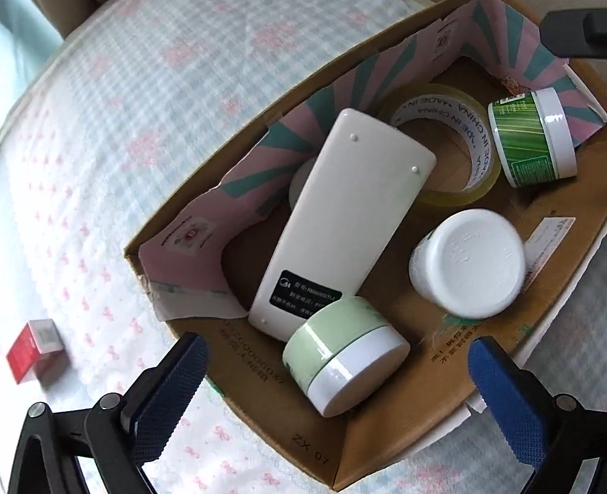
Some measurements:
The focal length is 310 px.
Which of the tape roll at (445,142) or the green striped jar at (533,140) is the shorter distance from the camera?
the green striped jar

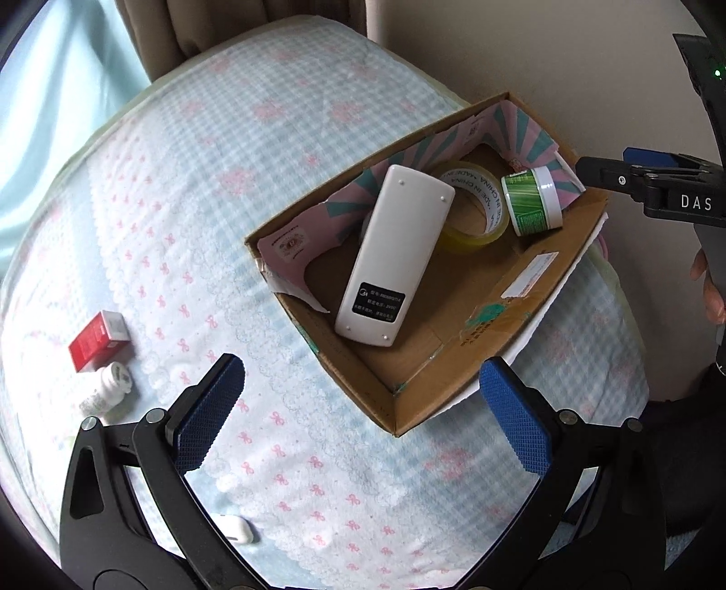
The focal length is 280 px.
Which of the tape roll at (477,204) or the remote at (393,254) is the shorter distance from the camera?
the remote

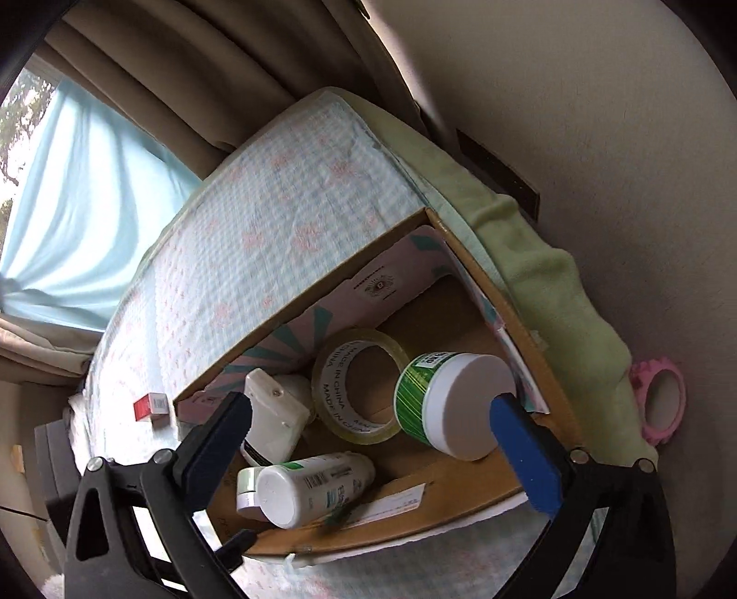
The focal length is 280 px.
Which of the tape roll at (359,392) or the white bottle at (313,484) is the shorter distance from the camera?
the white bottle

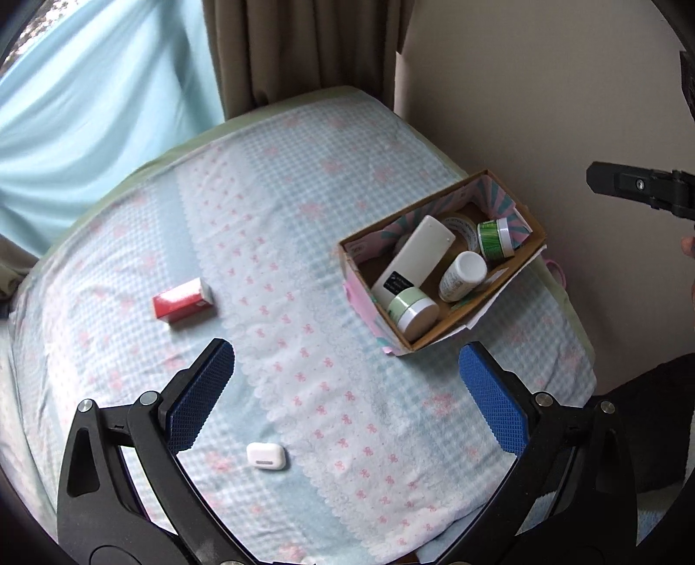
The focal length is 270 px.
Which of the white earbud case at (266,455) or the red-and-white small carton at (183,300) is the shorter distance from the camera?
the white earbud case

